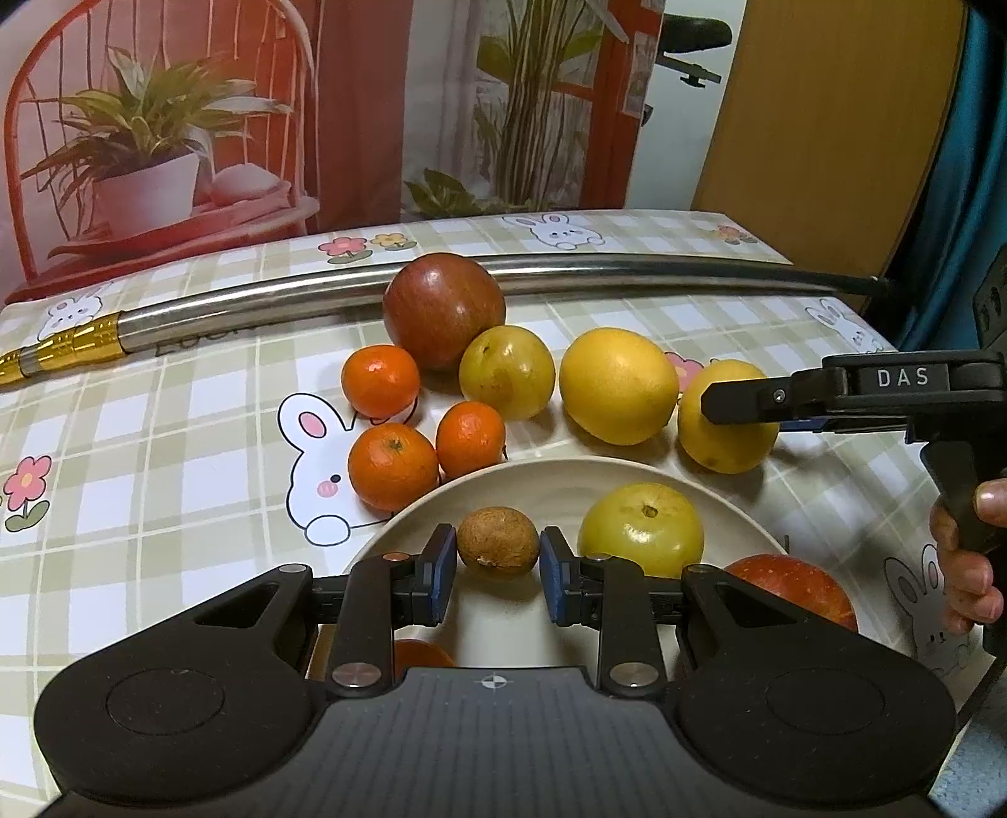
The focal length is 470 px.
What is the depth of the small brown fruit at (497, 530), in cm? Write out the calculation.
True size ≈ 2.0 cm
Edges: (497, 506), (497, 570)
Size in the image = 570 - 506 = 64 px
Depth = focal length * true size / size in the image = 470 * 2.0 / 64 = 14.7 cm
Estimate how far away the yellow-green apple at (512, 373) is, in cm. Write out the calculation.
True size ≈ 4.5 cm
Edges: (467, 347), (551, 396)
Size in the image = sqrt((551 - 467)^2 + (396 - 347)^2) = 97 px
Depth = focal length * true size / size in the image = 470 * 4.5 / 97 = 21.8 cm
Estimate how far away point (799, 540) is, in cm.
20.3
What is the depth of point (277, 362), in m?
0.249
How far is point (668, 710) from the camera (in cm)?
5.3
